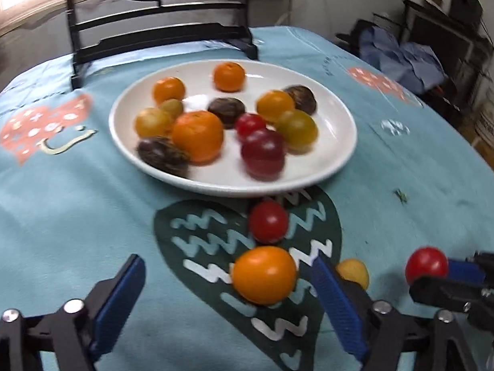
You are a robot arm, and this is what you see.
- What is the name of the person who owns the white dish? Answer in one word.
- Unknown
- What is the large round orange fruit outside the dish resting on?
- It is resting on the dark green patterned shape on the tablecloth.
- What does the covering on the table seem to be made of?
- It seems to be made of fabric.
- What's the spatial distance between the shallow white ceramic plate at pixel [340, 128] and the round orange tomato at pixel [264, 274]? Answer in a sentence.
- The distance separating the shallow white ceramic plate at pixel [340, 128] and the round orange tomato at pixel [264, 274] is roughly 18.9 centimetres.
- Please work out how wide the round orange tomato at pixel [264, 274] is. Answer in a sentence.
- The width of the round orange tomato at pixel [264, 274] is 3.9 centimetres.
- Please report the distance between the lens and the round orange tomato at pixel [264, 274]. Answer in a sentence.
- From the viewpoint of this photo, the round orange tomato at pixel [264, 274] is 13.0 centimetres away.
